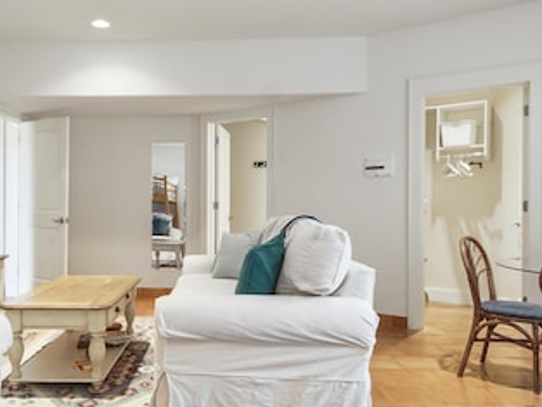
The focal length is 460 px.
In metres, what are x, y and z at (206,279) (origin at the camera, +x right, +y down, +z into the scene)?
(-0.46, 0.52, 3.11)

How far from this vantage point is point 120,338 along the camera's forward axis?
9.93ft

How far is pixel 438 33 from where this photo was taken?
4074mm

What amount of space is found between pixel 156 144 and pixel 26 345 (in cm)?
283

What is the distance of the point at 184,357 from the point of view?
1980mm

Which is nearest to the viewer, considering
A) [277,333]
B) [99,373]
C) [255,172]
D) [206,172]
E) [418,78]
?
[277,333]

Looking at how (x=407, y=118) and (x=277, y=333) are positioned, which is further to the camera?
(x=407, y=118)

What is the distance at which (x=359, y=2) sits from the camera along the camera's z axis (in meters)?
3.57

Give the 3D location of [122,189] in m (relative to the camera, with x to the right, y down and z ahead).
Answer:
(-1.79, -0.16, 5.25)

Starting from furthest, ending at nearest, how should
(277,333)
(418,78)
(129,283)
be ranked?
(418,78)
(129,283)
(277,333)

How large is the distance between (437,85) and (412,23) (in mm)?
550

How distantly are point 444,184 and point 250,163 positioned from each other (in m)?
2.29

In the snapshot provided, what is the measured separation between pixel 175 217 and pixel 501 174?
3.47 m

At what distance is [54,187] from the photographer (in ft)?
14.9

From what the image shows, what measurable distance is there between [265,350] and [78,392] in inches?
46.1

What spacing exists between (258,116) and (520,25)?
2228mm

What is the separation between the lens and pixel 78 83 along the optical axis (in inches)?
157

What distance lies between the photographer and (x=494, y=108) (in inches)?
204

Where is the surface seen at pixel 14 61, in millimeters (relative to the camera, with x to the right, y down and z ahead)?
(-2349, -1301, 3889)

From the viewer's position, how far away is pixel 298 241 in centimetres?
233

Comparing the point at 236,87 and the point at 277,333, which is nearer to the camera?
the point at 277,333

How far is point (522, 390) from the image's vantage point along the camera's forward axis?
295cm

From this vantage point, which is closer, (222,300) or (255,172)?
(222,300)
